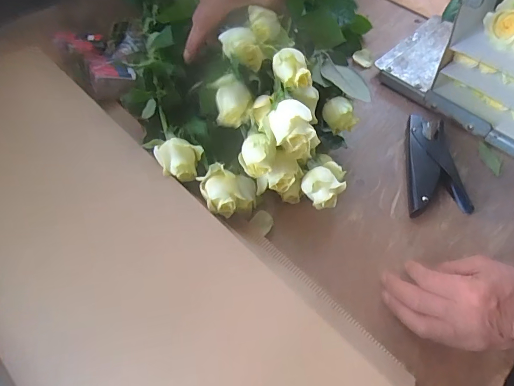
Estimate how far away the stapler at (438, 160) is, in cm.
48.0
